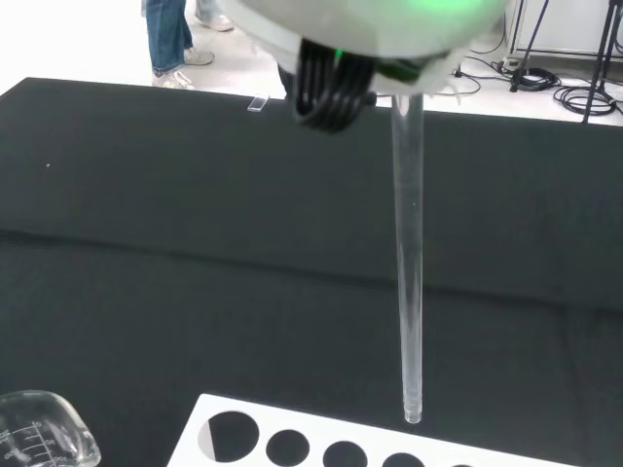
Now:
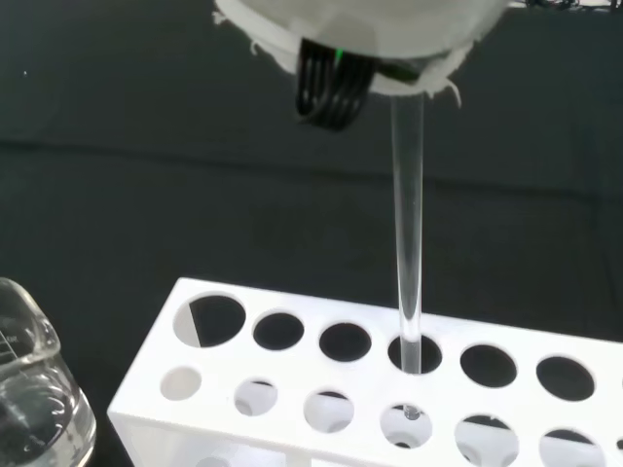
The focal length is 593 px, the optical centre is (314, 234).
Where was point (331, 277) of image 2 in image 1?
[329, 379]
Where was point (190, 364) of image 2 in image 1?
out of view
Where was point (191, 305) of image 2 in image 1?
[210, 421]
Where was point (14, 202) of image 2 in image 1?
[38, 297]
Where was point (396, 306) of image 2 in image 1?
[388, 409]
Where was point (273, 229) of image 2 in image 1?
[276, 329]
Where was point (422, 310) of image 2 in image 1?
[411, 414]
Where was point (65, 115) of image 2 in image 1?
[86, 210]
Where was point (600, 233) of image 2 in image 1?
[569, 342]
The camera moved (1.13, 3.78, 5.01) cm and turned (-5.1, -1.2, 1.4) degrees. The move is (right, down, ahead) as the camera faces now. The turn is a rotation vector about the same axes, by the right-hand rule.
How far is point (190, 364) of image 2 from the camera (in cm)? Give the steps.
Same point in image 1: out of view, so can't triangulate
Depth ≈ 24.2 cm
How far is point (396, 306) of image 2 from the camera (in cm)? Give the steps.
Same point in image 1: (388, 409)
Lens distortion: small
Without the rotation = (388, 409) rotated by (5.1, 1.2, -1.4) degrees = (402, 351)
Disparity in y = 351 - 306 = 45 px
Pixels from centre = 351 - 234 = 117 px
Depth = (focal length · move down - pixels from centre · move ahead) / disparity = (593 · 3.78 - 117 · 5.01) / 45 = (2241.54 - 586.17) / 45 = 1655.37 / 45 = 36.8 cm
